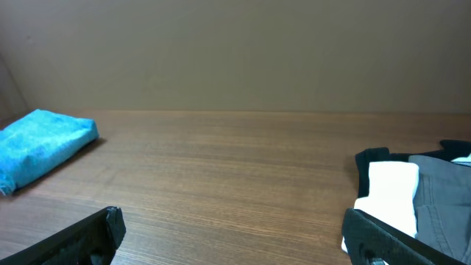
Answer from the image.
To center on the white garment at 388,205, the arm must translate right.
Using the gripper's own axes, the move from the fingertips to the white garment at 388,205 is 184 mm right, 126 mm down and 151 mm forward.
